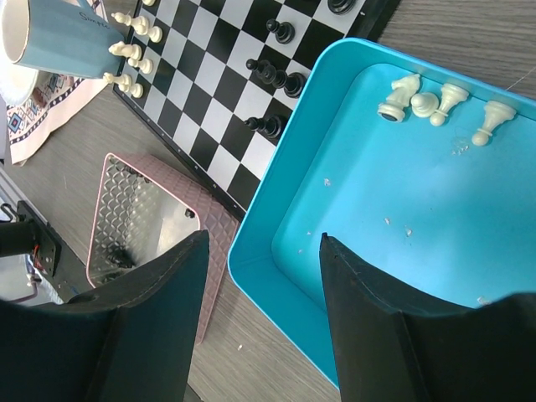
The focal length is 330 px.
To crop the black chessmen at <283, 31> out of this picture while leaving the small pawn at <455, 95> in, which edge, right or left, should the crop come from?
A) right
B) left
B
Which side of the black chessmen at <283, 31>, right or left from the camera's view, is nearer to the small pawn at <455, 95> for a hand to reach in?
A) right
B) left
A
